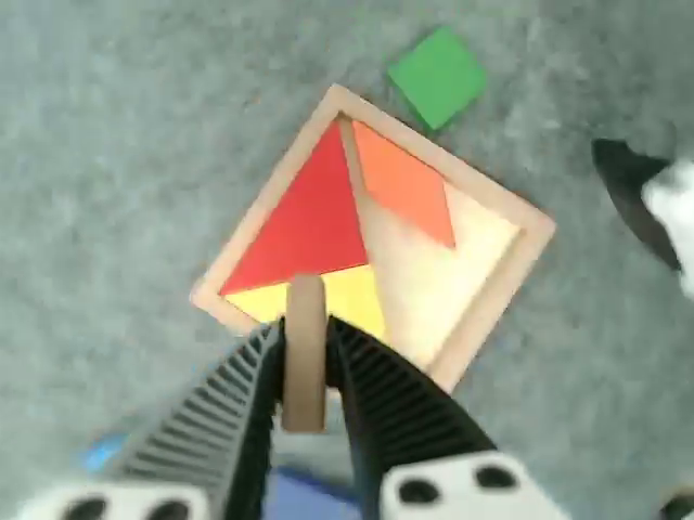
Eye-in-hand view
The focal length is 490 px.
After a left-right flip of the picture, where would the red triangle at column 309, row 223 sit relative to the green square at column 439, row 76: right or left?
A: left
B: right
B
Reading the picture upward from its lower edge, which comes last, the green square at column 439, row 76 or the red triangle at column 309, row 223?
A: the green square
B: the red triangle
A
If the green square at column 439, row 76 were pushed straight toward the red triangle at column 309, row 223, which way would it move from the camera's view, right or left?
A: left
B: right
A
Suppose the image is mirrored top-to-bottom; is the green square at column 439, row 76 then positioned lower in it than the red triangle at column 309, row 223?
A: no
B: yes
B
